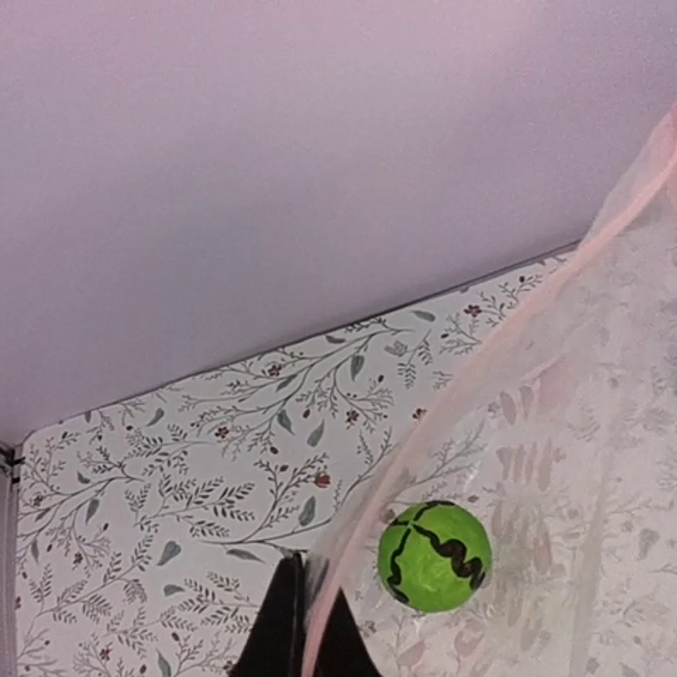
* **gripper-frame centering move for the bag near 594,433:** 28.4 cm to the right; 17.7 cm down.
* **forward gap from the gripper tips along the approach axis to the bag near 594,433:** 26.3 cm.
